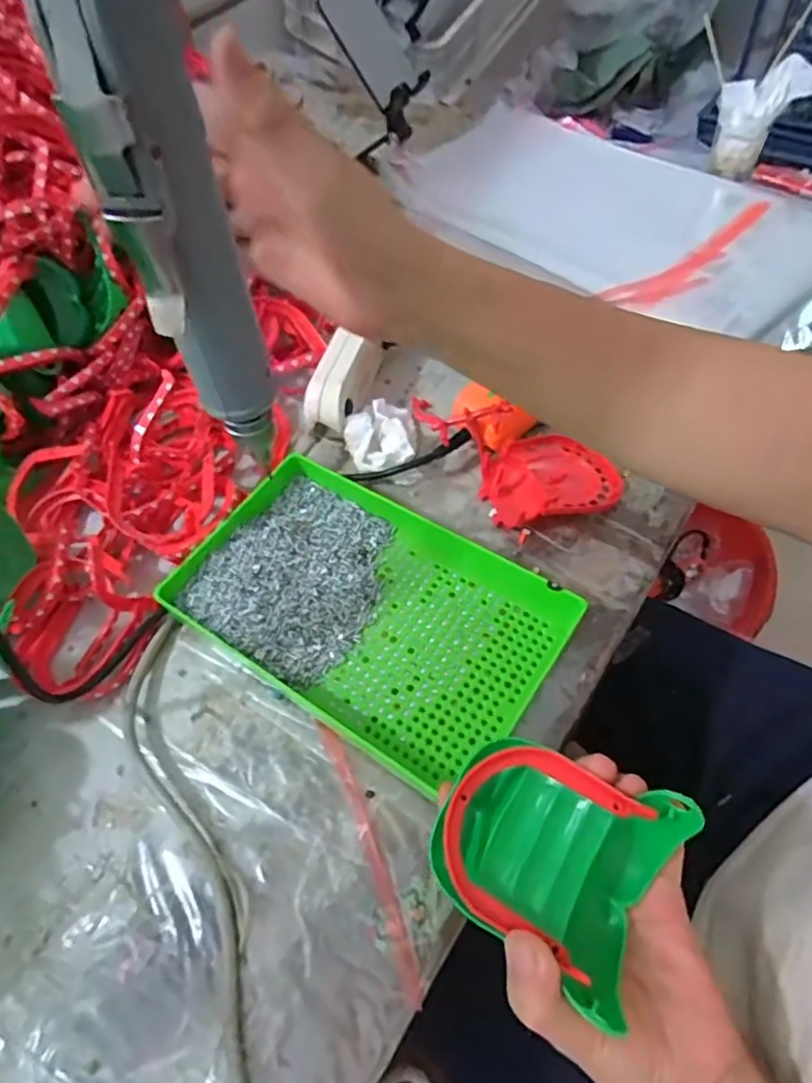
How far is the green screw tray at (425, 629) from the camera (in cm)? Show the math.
Edges: (234, 508), (522, 714)
Physical size: about 23.6 cm
Size in pixels = sqrt((522 - 234)^2 + (714 - 508)^2) = 354 px
Focal length: about 620 px
Depth = focal length * physical size / size in pixels = 620 * 23.6 / 354 = 41.3 cm
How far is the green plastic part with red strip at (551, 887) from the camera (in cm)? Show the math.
Edges: (440, 808), (653, 885)
Physical size: about 10.3 cm
Size in pixels = sqrt((653 - 440)^2 + (885 - 808)^2) = 226 px
Depth = focal length * physical size / size in pixels = 620 * 10.3 / 226 = 28.3 cm
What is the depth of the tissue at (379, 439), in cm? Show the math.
Edges: (378, 398), (378, 471)
Physical size: about 5.8 cm
Size in pixels = 471 - 398 = 73 px
Depth = focal length * physical size / size in pixels = 620 * 5.8 / 73 = 49.3 cm
